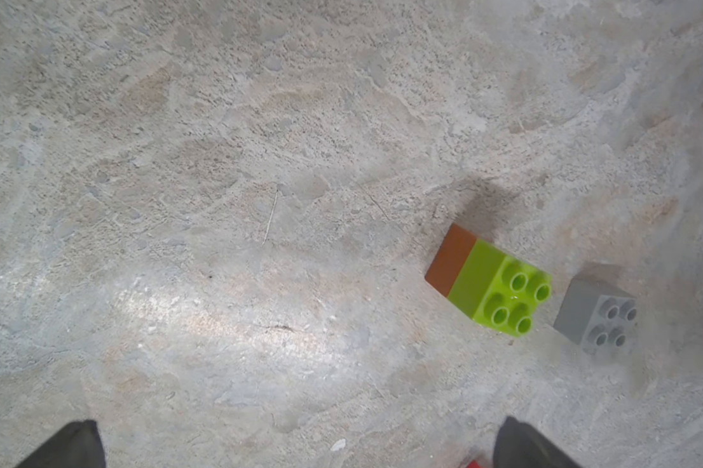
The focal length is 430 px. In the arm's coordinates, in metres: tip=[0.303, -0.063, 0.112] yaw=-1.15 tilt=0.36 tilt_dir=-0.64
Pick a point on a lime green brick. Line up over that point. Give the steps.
Lime green brick: pixel (501, 289)
Going straight down, the gripper lands at: (229, 255)
Offset right in the image ≈ 0.113 m
Offset up in the image ≈ -0.016 m
Image right, in the arm's axes = (cos(yaw), sin(yaw)) = (cos(-1.15), sin(-1.15)) = (0.408, -0.913)
Image up, in the arm's axes = (-sin(yaw), cos(yaw)) = (0.913, 0.408)
Move = offset right × image right + offset up × image up = 0.113 × (0.408, -0.913) + (-0.016) × (0.913, 0.408) = (0.031, -0.110) m
New position = tip + move = (0.303, -0.063) + (0.031, -0.110) = (0.334, -0.173) m
Length of the move = √(0.031² + (-0.110)²) = 0.114 m
Lined up before moving (within 0.02 m)? 0.114 ≥ 0.02, so no
